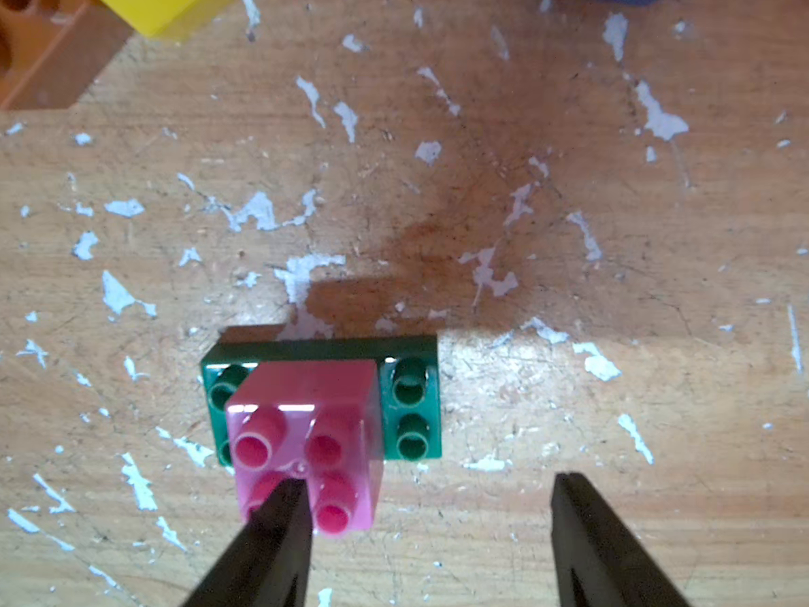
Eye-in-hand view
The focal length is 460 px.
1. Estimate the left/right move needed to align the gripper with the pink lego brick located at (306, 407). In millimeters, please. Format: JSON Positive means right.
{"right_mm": -28}
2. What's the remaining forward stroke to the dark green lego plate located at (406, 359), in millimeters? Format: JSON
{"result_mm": 31}
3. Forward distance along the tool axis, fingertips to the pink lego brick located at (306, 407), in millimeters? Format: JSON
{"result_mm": 13}
